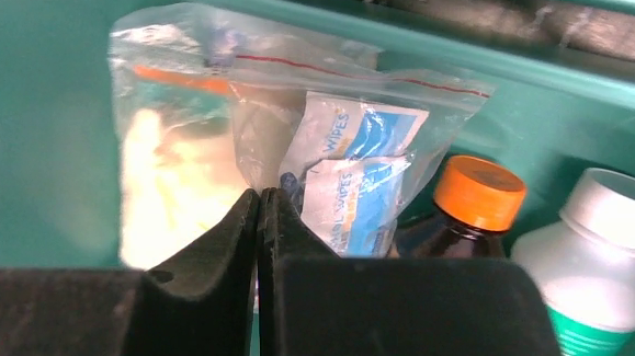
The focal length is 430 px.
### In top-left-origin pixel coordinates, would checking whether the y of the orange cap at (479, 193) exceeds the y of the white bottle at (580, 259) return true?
No.

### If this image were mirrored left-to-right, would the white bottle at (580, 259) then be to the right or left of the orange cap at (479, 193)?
Left.

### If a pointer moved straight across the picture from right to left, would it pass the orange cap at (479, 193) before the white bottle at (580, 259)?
No.

